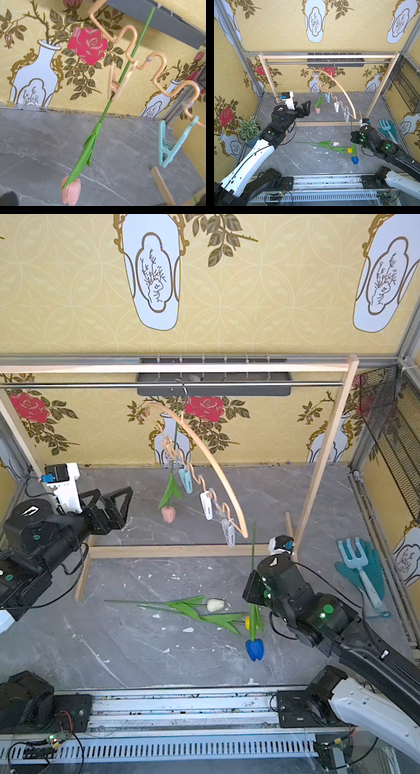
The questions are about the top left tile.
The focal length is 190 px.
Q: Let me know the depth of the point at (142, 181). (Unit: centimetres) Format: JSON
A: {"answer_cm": 58.4}
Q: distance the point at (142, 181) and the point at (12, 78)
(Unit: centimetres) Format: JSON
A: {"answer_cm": 48.5}
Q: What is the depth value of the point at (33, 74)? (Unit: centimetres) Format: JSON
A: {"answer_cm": 54.6}
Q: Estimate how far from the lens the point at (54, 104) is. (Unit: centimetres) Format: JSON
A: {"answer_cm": 64.9}
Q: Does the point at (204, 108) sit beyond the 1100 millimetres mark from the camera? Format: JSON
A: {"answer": false}
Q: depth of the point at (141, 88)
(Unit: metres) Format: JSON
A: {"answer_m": 0.764}
